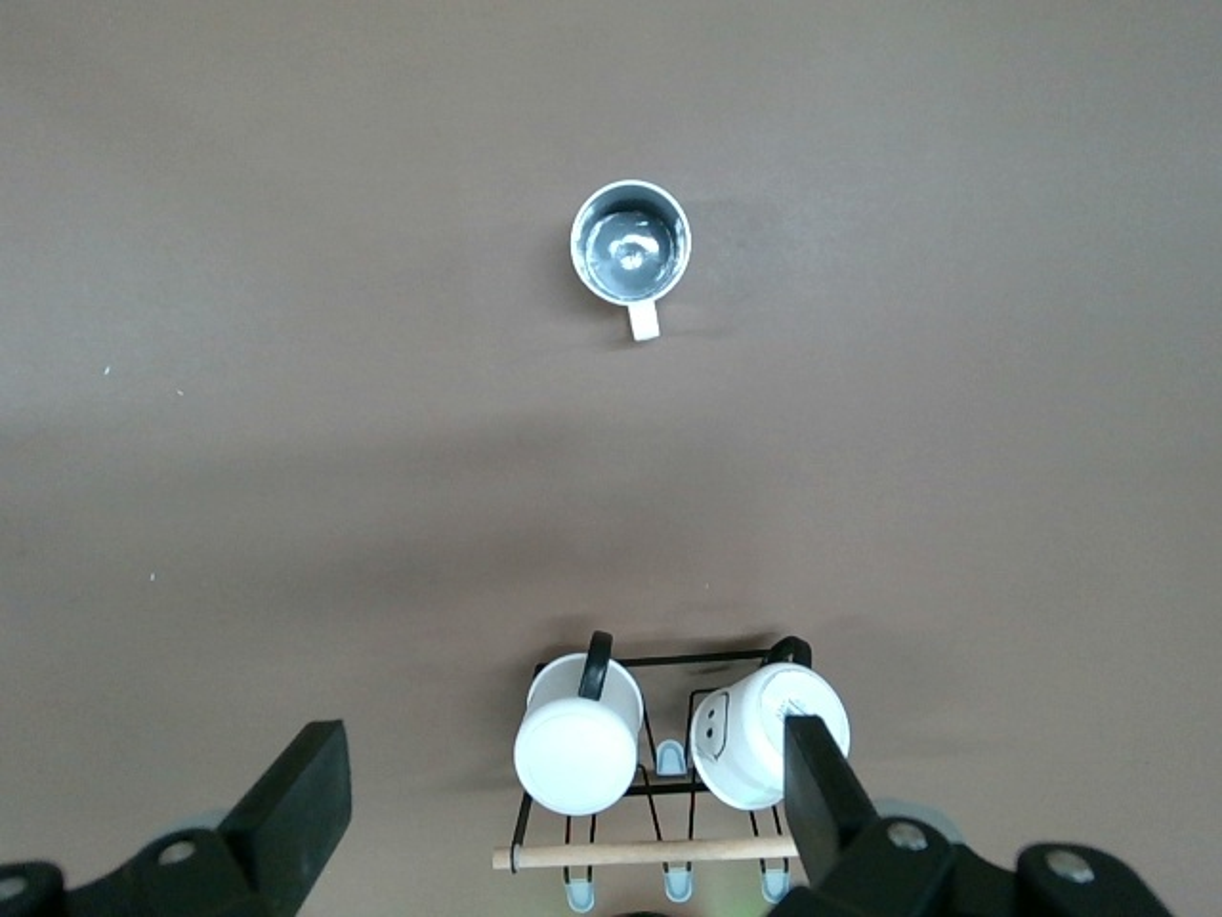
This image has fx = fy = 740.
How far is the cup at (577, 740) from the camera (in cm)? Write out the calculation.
Physical size ≈ 12.9 cm
Edges: (568, 815), (590, 642)
Apparent size = sqrt((590 - 568)^2 + (815 - 642)^2) = 174 px
Distance = focal length * physical size / apparent size = 740 * 12.9 / 174 = 54.9 cm
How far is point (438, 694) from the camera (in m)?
0.679
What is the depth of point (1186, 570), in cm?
63.5
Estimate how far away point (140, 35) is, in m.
0.575
